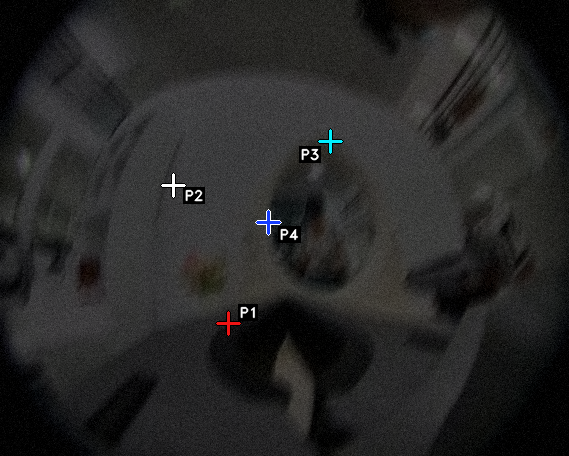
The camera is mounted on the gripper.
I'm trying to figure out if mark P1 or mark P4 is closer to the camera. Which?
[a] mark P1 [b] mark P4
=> [a] mark P1
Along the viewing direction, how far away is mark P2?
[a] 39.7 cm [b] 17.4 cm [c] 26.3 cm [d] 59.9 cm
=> [d] 59.9 cm
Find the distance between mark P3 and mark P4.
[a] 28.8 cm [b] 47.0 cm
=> [b] 47.0 cm
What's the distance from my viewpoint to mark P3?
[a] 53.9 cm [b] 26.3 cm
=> [a] 53.9 cm
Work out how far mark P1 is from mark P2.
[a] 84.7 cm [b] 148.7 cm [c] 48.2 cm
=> [a] 84.7 cm
